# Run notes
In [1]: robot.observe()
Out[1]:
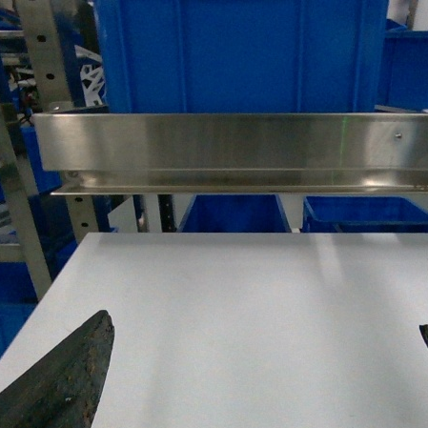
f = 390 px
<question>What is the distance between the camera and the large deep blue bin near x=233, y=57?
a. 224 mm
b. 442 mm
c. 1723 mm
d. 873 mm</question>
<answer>b</answer>
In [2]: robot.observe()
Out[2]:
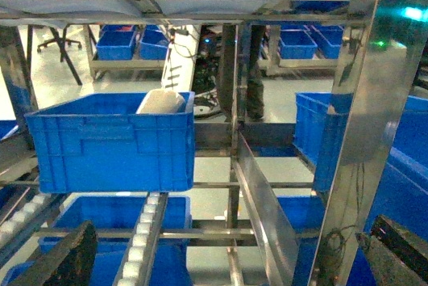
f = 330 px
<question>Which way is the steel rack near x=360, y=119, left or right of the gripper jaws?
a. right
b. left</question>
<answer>a</answer>
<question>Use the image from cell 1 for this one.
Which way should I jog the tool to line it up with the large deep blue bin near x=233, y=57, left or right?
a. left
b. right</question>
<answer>a</answer>
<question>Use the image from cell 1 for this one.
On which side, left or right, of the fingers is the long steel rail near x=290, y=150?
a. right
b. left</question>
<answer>a</answer>
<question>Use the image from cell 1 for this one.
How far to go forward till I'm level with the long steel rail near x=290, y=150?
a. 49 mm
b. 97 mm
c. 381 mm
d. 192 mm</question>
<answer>c</answer>
